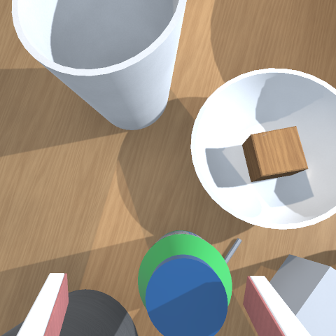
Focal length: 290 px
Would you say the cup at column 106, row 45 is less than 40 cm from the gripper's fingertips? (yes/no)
yes
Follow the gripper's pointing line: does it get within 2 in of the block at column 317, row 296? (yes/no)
no
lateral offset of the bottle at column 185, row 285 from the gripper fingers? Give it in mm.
11 right
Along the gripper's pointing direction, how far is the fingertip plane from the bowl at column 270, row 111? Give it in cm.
13.0
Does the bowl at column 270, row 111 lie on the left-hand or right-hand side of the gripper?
right
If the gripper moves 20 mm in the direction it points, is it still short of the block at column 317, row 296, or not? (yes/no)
yes
